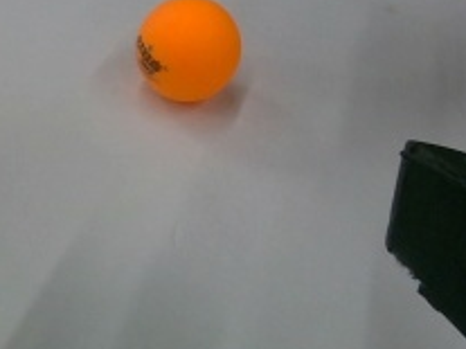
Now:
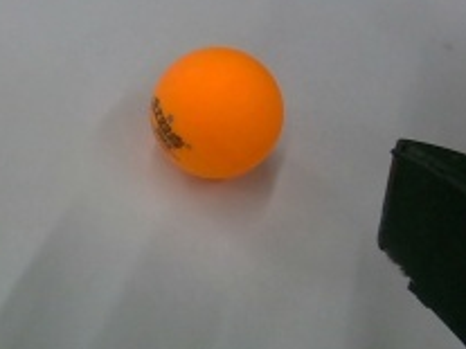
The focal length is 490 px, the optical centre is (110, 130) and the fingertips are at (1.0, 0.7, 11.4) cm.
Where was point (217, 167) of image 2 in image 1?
[190, 88]
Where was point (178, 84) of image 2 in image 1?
[157, 22]
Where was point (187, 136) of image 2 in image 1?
[164, 60]
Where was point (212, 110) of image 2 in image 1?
[182, 38]
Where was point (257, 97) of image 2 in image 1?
[220, 30]
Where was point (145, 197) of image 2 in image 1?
[134, 119]
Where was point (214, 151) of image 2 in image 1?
[187, 71]
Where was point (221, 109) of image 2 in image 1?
[190, 36]
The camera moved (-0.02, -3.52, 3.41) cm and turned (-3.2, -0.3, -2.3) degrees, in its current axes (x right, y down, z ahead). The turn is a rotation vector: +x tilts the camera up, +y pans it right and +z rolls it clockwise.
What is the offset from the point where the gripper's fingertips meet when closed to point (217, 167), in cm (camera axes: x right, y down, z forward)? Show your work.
Same point in image 1: (190, 88)
Lens distortion: small
Corrected for the turn = (190, 88) rotated by (3.2, 0.3, 2.3) degrees = (195, 64)
Parallax in y = 64 - 167 = -103 px
Pixels from centre = 64 - 130 = -66 px
Depth = (focal length * move down - pixels from centre * move ahead) / parallax = (490 * (-3.52) - (-66) * 3.41) / (-103) = (-1724.8 - (-225.06)) / (-103) = -1499.74 / (-103) = 14.6 cm
Right of the camera = (x - centre x) * depth / focal length = (217 - 110) * 14.6 / 490 = 3.2 cm
Down from the camera = (y - centre y) * depth / focal length = (167 - 130) * 14.6 / 490 = 1.1 cm
From the fingertips = (right, down, depth) - fingertips = (3.2, 1.1, 14.6) - (1.0, 0.7, 11.4) = (2.2, 0.4, 3.2) cm
Would the fingertips close on that exact spot? no
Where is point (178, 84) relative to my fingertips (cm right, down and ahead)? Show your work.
Same point in image 1: (157, 22)
Lens distortion: small
Corrected for the turn = (157, 22) rotated by (3.2, 0.3, 2.3) degrees = (165, -5)
Parallax in y = -5 - 84 = -89 px
Pixels from centre = -5 - 130 = -135 px
Depth = (focal length * move down - pixels from centre * move ahead) / parallax = (490 * (-3.52) - (-135) * 3.41) / (-89) = (-1724.8 - (-460.35)) / (-89) = -1264.45 / (-89) = 14.2 cm
Right of the camera = (x - centre x) * depth / focal length = (178 - 110) * 14.2 / 490 = 2.0 cm
Down from the camera = (y - centre y) * depth / focal length = (84 - 130) * 14.2 / 490 = -1.3 cm
From the fingertips = (right, down, depth) - fingertips = (2.0, -1.3, 14.2) - (1.0, 0.7, 11.4) = (1.0, -2.0, 2.8) cm
Would the fingertips close on that exact spot? no
